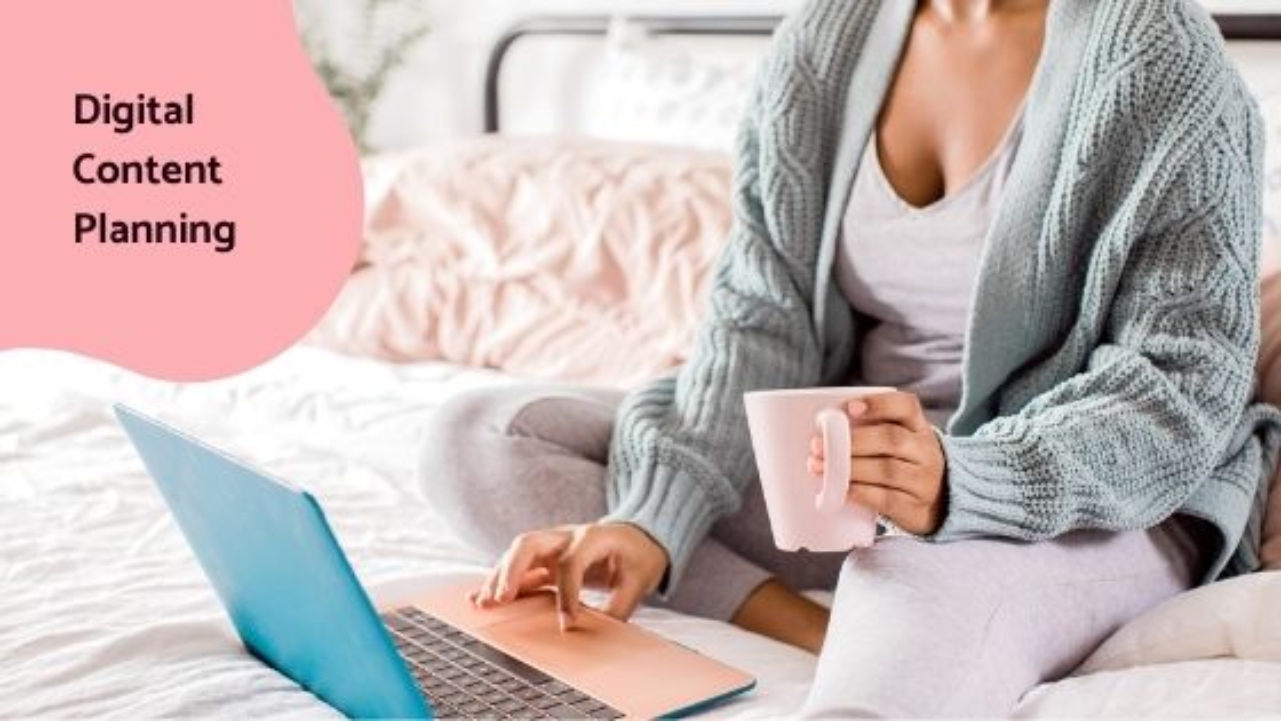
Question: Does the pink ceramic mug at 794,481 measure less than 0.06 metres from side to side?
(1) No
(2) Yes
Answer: (1)

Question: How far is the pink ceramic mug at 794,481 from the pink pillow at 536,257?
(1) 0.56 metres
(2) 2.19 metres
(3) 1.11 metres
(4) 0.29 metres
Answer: (3)

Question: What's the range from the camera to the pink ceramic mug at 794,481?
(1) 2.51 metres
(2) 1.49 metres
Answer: (2)

